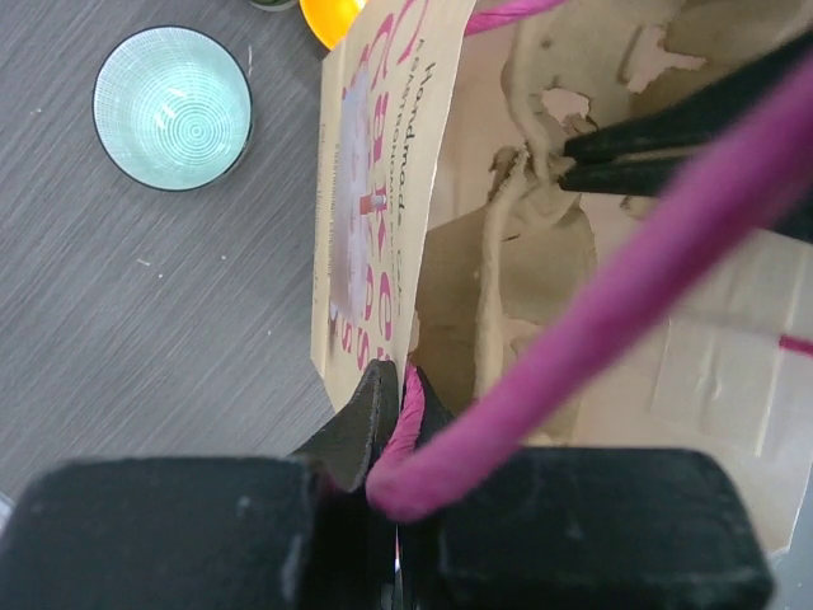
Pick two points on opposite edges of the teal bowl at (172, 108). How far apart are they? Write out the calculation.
Real size ≈ 11.1 cm
Edges: (172, 27), (172, 191)
Size in the image = 191 - 27 = 164 px
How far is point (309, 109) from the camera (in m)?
0.402
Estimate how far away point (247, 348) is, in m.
0.424
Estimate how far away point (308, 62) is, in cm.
39.8
